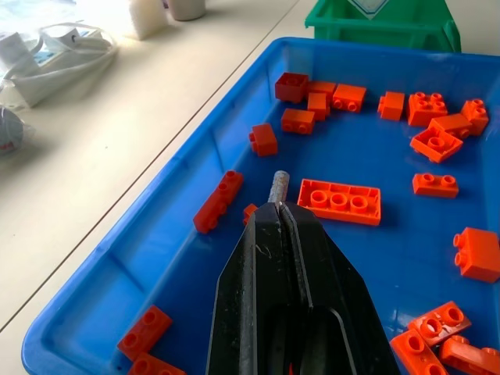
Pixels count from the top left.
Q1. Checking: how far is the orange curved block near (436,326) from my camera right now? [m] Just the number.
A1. 0.16

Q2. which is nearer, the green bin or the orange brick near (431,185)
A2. orange brick

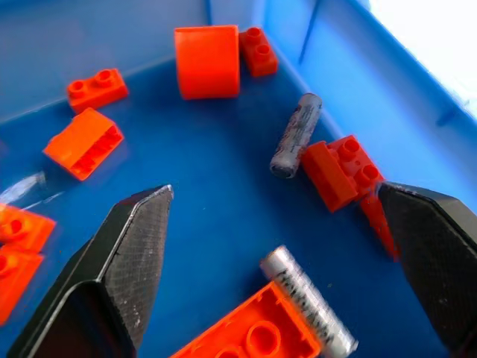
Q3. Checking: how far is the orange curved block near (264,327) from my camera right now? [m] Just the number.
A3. 0.12

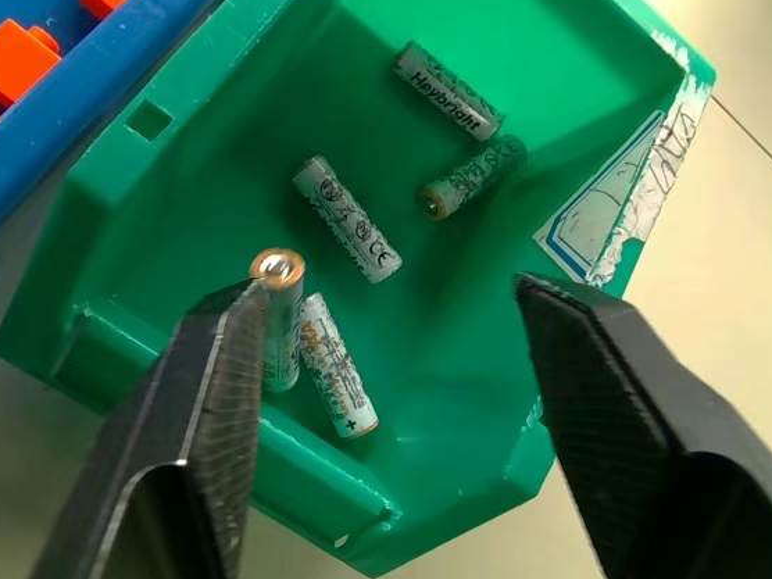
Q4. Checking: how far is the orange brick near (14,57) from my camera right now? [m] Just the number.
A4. 0.14

